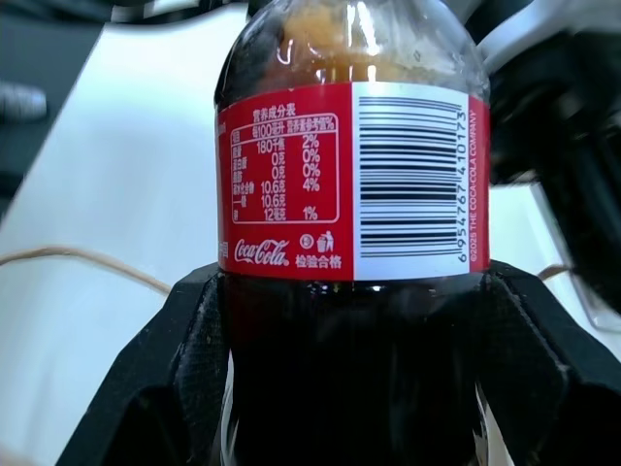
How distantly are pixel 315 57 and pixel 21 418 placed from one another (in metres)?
0.235

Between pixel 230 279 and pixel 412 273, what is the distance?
3.4cm

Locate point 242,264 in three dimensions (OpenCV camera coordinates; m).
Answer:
(-0.012, 0.006, 0.070)

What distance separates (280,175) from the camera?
2.53 inches

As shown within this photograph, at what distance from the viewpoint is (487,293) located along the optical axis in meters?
0.074

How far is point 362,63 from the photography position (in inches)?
2.44

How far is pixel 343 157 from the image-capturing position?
0.061m

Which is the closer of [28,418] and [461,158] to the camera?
[461,158]

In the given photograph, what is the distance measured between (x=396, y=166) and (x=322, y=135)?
13 mm

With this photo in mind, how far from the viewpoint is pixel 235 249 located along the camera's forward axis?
0.236 ft

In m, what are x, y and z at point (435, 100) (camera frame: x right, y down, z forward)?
(0.022, -0.022, 0.064)

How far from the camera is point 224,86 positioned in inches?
2.99

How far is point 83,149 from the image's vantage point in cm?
28.7

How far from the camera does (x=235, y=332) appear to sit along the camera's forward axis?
73 millimetres

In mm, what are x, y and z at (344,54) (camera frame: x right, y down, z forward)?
(6, -29, 63)

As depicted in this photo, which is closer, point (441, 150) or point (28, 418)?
point (441, 150)

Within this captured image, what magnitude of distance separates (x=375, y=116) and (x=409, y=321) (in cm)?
3.3

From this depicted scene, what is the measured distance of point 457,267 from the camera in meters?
0.066

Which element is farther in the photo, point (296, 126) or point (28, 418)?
point (28, 418)
